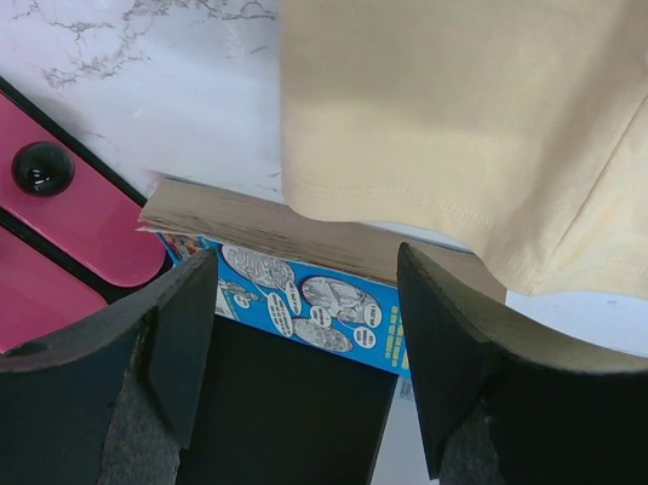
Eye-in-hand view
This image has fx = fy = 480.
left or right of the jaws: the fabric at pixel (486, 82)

right

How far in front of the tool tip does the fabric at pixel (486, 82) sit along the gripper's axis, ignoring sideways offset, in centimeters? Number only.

5

